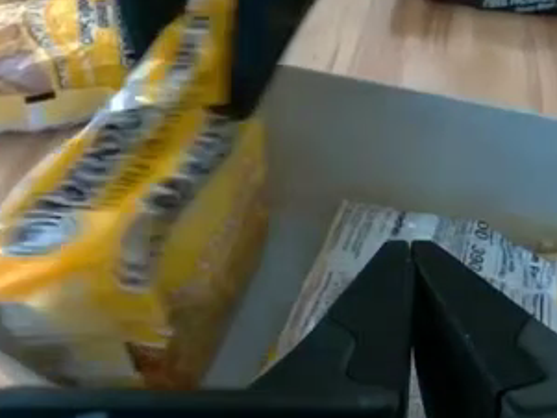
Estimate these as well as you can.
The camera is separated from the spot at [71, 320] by 14.8 centimeters.
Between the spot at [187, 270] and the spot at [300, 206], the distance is 11.3 centimeters.
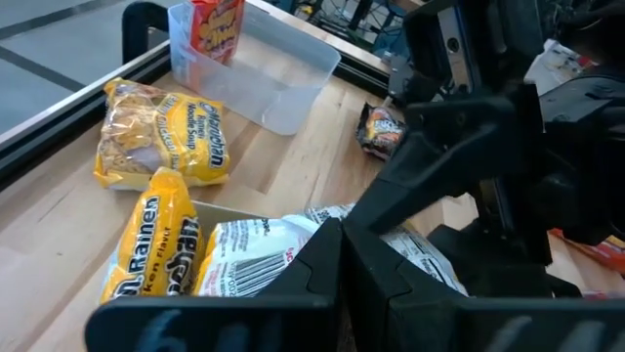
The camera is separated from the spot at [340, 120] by 48.7 centimeters.
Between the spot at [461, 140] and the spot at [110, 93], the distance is 32.4 centimeters.
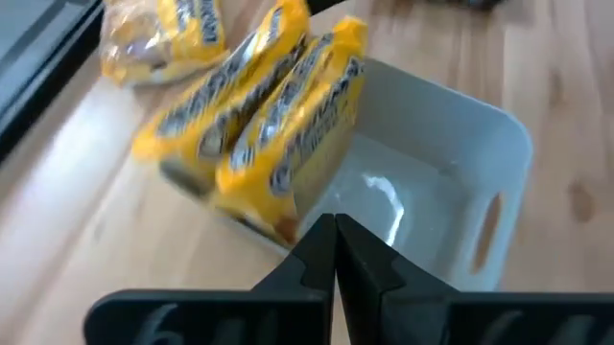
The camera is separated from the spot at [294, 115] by 15.0 centimeters.
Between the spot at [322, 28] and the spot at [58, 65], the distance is 25.8 centimeters.
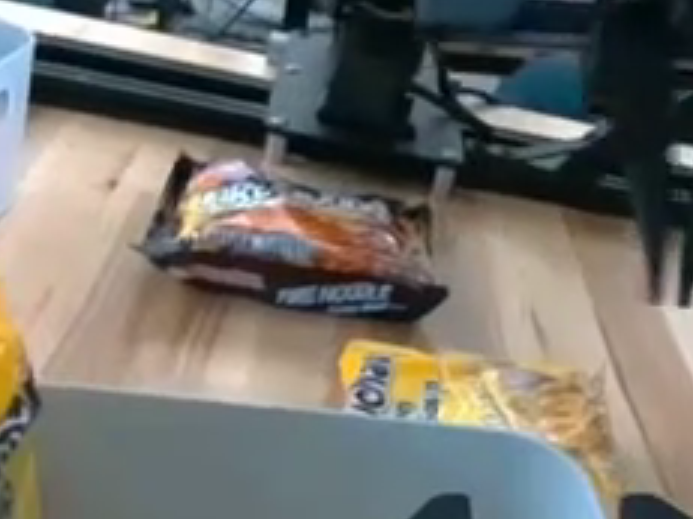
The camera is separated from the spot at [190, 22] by 293.1 centimeters.
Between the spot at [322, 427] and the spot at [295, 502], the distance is 2.7 centimeters.
